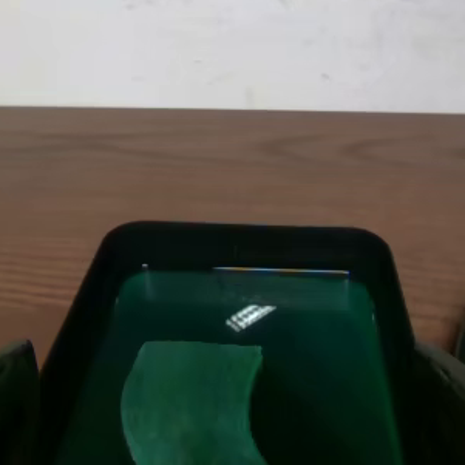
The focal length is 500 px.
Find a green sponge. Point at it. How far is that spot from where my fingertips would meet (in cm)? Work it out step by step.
Where the fingertips would meet: at (217, 369), depth ≈ 9.5 cm
Green sponge: at (192, 377), depth ≈ 27.8 cm
Ahead = object depth − fingertip depth = 27.8 − 9.5 = 18.3 cm
Right of the fingertips ≈ -1.6 cm
Down from the fingertips ≈ 6.9 cm
Straight-line distance = √(ahead² + right² + down²) = √(18.3² + (-1.6)² + 6.9²) = 19.6 cm
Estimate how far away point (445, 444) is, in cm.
8.0
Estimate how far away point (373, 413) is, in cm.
26.5
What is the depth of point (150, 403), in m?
0.263
